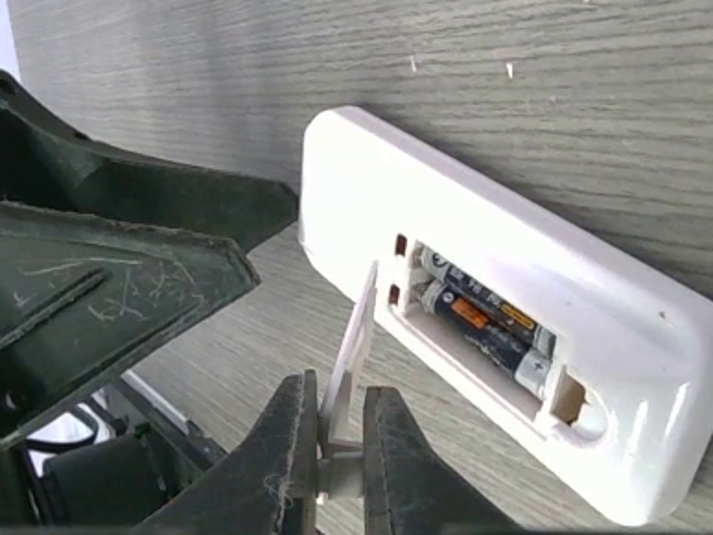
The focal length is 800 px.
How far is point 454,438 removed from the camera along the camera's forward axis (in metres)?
0.22

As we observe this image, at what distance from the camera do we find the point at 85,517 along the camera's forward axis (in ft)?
1.29

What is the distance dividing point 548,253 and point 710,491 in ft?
0.19

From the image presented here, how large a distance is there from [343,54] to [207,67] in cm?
9.7

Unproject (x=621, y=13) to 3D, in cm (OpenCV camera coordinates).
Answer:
(5.0, -4.7, 15.1)

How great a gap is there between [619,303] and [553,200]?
38 millimetres

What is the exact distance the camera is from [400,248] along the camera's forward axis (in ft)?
0.62

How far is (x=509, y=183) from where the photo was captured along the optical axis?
0.18m

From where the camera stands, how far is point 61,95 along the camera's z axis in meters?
0.50

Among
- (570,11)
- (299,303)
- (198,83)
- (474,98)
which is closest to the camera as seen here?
(570,11)

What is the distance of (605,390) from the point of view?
143mm

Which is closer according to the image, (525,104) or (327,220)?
(525,104)

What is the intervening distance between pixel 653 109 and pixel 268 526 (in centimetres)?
10.9

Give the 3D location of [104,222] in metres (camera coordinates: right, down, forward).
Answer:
(-0.065, -0.011, 0.205)

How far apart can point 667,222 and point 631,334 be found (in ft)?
0.08

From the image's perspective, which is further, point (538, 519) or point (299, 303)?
point (299, 303)

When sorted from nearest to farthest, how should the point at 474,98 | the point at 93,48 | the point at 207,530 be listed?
the point at 207,530 < the point at 474,98 < the point at 93,48

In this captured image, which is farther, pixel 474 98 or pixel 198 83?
pixel 198 83

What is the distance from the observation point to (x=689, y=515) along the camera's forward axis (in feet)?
0.52

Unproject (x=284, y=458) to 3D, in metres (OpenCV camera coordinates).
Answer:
(-0.009, 0.025, 0.103)

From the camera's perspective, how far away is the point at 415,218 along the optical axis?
0.599 ft

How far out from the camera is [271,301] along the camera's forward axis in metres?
0.30

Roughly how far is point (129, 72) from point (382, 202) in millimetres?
237
